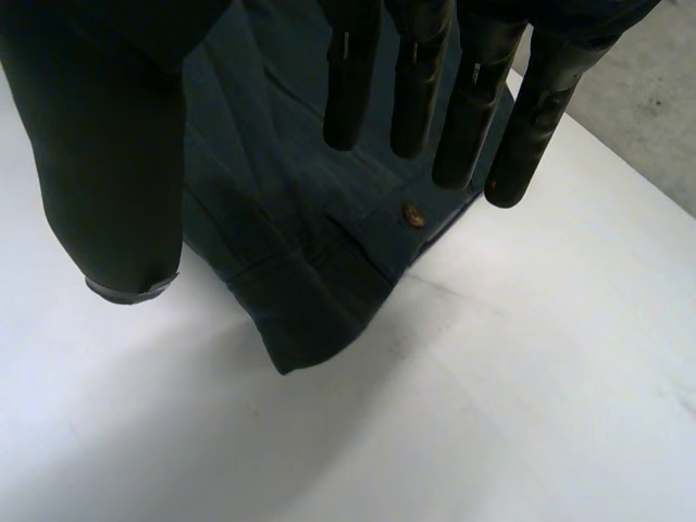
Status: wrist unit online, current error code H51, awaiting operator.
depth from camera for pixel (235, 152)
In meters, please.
0.252 metres
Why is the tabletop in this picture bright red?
The tabletop isn't red; it's white.
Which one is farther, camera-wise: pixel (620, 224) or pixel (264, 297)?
pixel (620, 224)
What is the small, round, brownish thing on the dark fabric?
A button
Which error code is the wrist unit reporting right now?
The wrist unit is reporting error code H51.
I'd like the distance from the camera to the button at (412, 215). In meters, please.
0.294 metres
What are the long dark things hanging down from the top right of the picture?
They look like the black fingers of a robotic gripper or hand.
